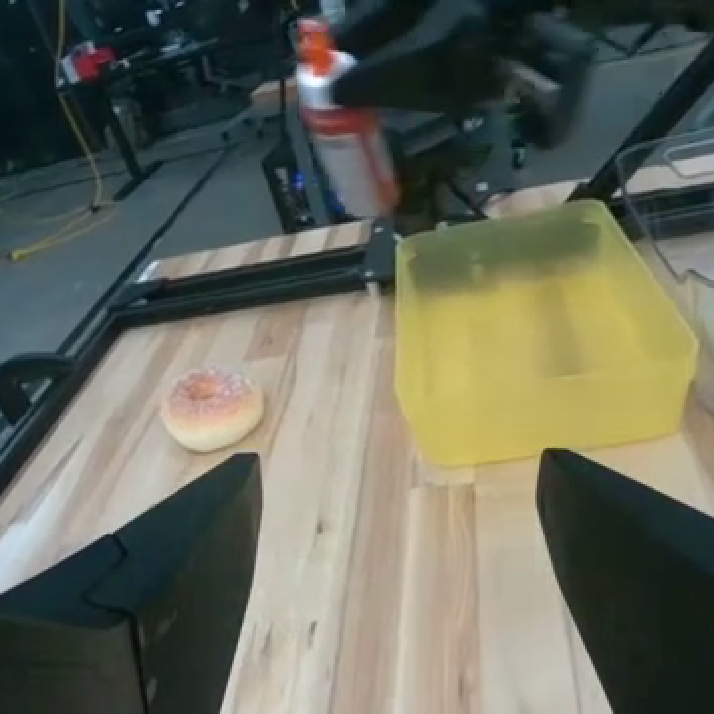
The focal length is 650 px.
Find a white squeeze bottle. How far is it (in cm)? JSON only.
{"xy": [342, 127], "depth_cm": 32.1}
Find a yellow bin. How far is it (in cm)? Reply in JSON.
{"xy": [546, 338], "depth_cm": 53.6}
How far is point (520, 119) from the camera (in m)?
0.322
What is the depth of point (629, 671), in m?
0.080
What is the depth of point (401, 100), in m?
0.319
